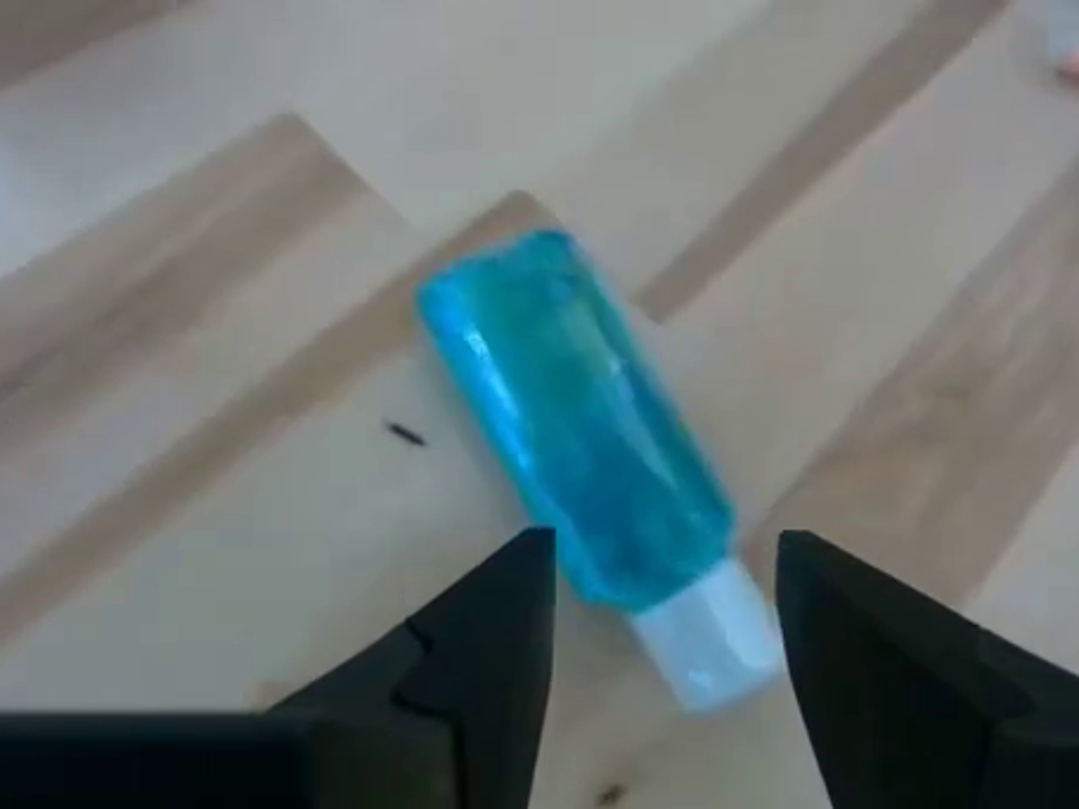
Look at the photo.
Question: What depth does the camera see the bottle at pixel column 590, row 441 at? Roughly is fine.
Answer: 135 millimetres

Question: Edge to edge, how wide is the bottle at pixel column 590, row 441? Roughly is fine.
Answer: 32 millimetres

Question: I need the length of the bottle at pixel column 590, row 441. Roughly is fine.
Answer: 95 millimetres

